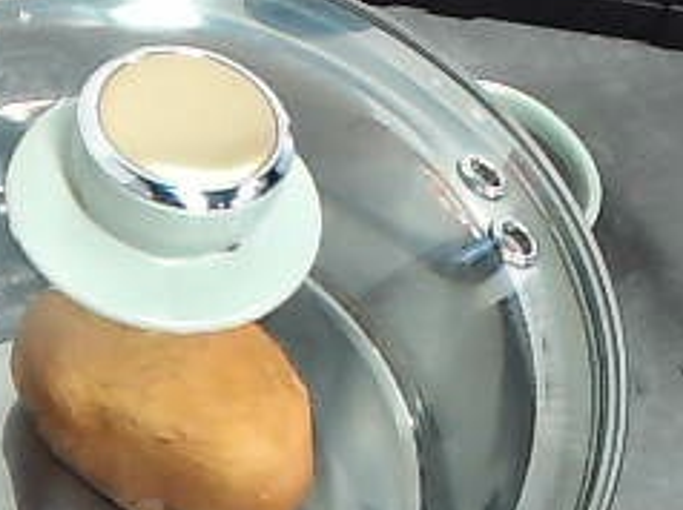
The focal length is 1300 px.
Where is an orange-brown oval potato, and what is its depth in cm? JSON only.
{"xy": [187, 431], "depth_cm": 33.8}
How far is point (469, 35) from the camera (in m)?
0.63
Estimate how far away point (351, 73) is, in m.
0.39
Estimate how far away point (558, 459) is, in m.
0.33
